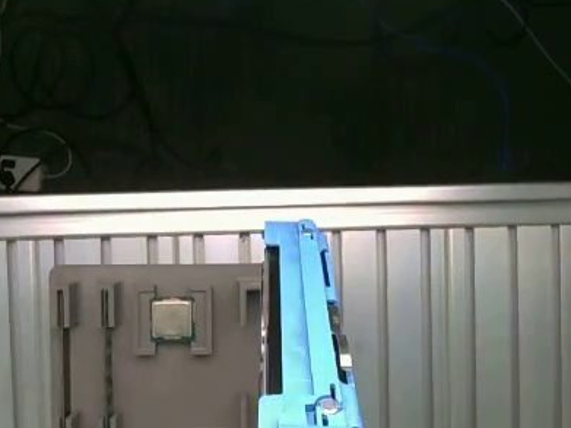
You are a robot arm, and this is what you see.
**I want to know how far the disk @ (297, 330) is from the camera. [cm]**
around 16.6 centimeters

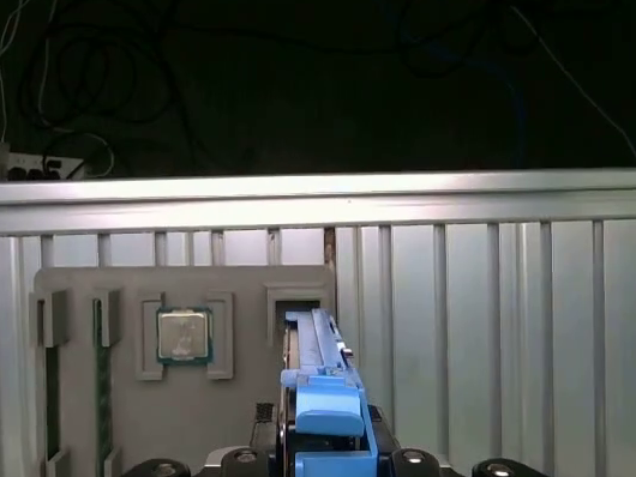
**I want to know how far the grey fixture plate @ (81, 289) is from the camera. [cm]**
around 31.4 centimeters

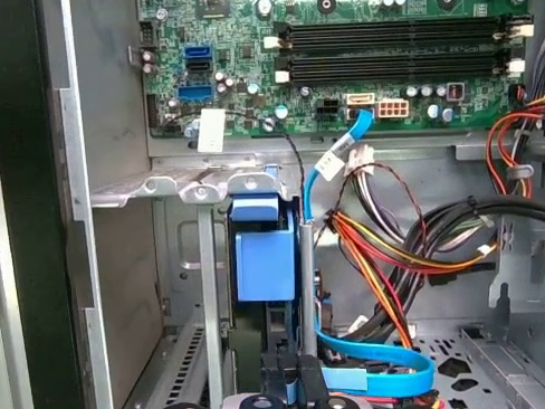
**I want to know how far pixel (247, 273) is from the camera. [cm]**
around 16.2 centimeters

